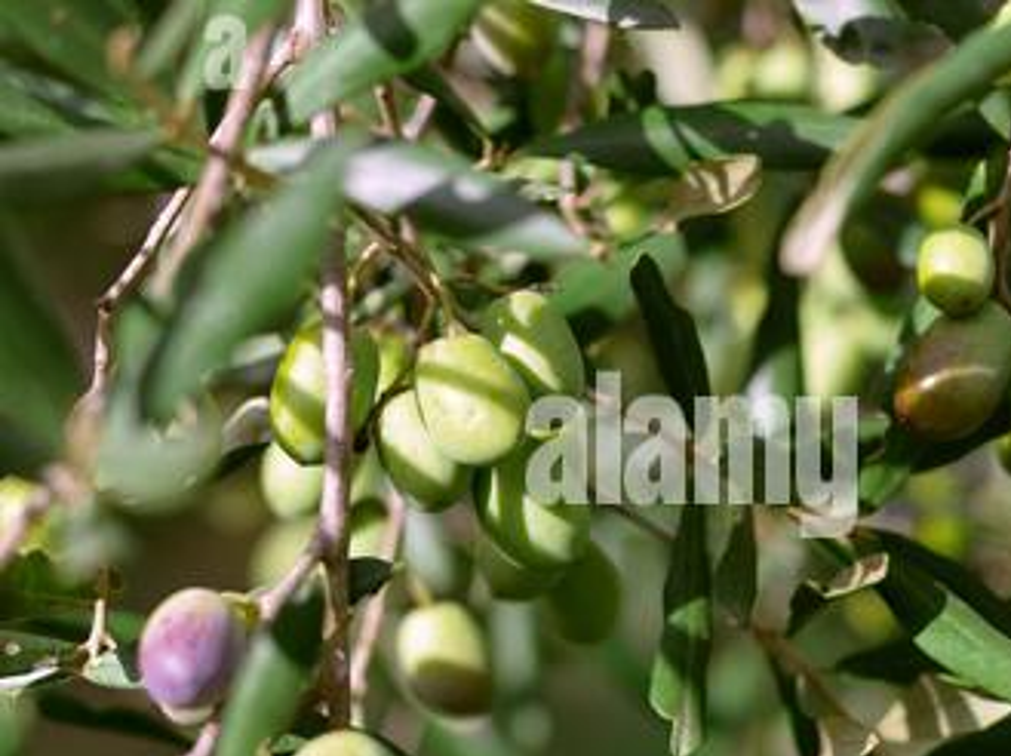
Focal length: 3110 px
<question>Looking at the picture, what's the actual width of the purple olive at x=192, y=653?</question>
<answer>0.019 metres</answer>
<question>gripper aperture needed for the ripening olive at x=311, y=391?</question>
<answer>0.015 metres</answer>
<question>Estimate the real-world distance between the ripening olive at x=311, y=391 and the purple olive at x=192, y=653.</question>
<answer>0.048 metres</answer>
